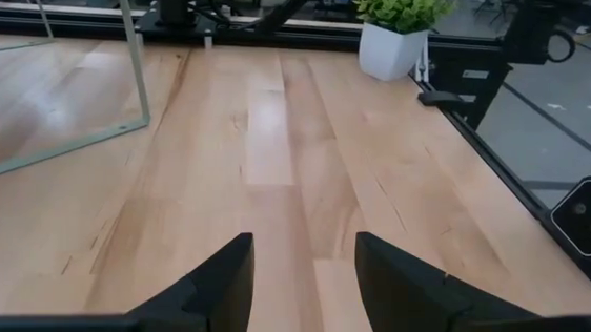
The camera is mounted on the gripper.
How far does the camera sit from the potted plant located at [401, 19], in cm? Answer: 42.2 cm
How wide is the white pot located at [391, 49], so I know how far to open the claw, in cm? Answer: 8.1 cm
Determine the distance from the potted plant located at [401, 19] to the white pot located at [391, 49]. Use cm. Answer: 3.8 cm
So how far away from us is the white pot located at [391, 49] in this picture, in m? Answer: 0.448 m
